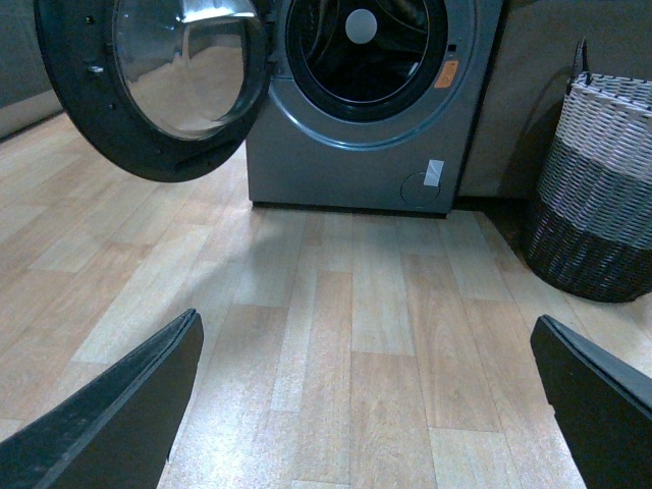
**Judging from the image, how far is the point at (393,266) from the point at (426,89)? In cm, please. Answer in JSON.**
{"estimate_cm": 44.7}

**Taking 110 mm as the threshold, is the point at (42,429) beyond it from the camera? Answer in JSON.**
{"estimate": false}

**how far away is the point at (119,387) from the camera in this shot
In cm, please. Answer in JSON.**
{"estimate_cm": 7.3}

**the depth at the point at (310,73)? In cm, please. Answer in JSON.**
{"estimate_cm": 102.7}

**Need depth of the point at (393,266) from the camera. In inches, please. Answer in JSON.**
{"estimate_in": 40.5}

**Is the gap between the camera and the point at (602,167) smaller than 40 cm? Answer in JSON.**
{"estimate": false}

